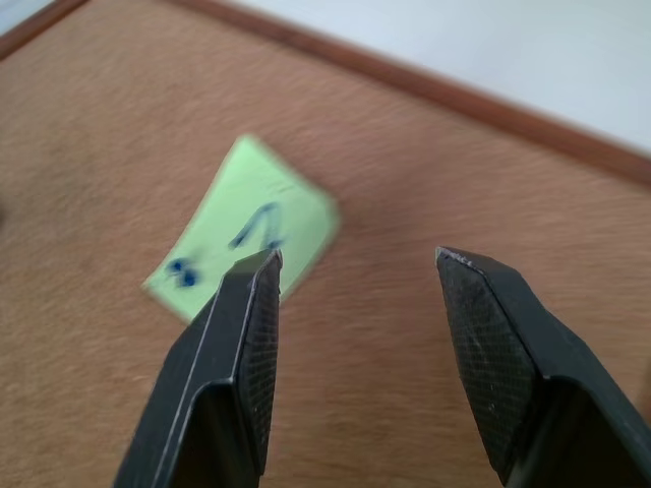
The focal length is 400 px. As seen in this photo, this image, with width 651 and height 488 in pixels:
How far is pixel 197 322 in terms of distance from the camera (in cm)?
7.0

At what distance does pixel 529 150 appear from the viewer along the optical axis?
0.554 ft

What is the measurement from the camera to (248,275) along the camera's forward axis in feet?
0.265

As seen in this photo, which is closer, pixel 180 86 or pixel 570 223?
pixel 570 223

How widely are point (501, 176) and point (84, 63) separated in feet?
0.809

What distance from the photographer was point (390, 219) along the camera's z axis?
0.159m

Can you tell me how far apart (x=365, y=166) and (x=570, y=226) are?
0.274 ft

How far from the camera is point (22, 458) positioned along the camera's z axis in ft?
0.430

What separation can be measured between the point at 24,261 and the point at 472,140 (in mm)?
202

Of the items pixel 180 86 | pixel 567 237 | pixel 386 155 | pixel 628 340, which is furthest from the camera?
pixel 180 86

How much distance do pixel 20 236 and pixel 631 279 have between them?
0.810ft

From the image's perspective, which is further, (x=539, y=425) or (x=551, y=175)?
(x=551, y=175)

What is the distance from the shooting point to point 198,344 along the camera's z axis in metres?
0.066

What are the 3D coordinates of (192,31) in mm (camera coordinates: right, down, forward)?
(-78, -133, 245)

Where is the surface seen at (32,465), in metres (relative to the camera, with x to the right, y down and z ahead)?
(-0.094, 0.072, 0.130)

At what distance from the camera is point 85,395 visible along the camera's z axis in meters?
0.139

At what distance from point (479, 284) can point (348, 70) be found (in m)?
0.164

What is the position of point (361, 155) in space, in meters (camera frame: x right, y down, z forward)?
(0.019, -0.040, 0.178)

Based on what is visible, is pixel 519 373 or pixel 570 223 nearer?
pixel 519 373

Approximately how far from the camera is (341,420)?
12.0 centimetres

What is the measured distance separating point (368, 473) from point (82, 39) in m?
0.296

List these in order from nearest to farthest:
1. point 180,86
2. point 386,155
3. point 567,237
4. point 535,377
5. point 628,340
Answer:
point 535,377 < point 628,340 < point 567,237 < point 386,155 < point 180,86

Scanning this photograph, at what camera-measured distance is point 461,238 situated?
15.1 centimetres
